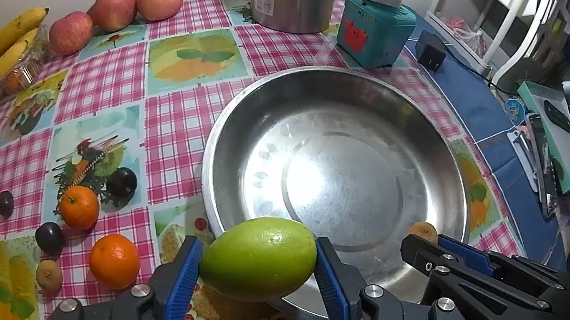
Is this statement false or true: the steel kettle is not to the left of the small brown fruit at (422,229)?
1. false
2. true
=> 1
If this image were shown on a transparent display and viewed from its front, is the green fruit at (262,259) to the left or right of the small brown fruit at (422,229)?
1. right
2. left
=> 2
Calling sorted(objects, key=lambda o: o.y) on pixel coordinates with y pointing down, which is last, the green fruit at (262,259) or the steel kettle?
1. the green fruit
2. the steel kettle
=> 1
